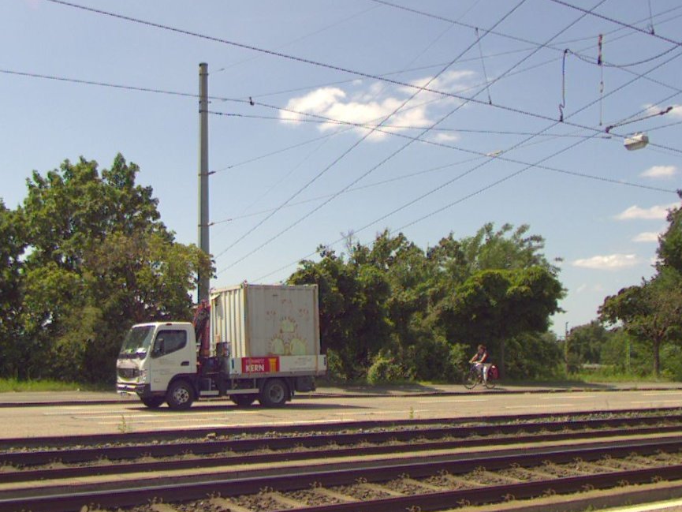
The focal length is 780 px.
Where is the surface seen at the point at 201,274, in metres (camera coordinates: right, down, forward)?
(-5.09, 0.63, 27.98)

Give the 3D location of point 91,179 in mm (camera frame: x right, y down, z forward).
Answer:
(-9339, -2813, 28407)

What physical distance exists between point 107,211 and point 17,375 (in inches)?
366

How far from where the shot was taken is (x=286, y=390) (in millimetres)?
21081

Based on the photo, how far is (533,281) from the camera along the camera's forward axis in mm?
36641

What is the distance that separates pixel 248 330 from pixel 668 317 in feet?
94.1

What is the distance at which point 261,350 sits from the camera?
812 inches

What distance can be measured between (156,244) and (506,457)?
56.5 ft

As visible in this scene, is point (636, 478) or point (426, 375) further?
point (426, 375)

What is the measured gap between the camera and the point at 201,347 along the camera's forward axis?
64.1ft

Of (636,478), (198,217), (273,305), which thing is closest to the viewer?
(636,478)

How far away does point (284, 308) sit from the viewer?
69.6 ft

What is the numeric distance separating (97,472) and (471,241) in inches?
2013

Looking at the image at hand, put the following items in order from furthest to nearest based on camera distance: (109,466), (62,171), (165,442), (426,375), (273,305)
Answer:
(426,375), (62,171), (273,305), (165,442), (109,466)

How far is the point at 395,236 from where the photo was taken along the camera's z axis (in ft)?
137

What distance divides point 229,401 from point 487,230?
41.7 m

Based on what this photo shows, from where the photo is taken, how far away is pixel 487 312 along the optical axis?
36808mm

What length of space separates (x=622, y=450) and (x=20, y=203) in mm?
23751

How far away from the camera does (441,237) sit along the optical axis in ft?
121

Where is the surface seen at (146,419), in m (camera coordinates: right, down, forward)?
(-3.61, 2.89, 13.90)

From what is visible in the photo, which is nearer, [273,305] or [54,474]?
[54,474]

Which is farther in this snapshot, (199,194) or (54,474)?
(199,194)

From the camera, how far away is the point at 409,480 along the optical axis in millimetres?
8864
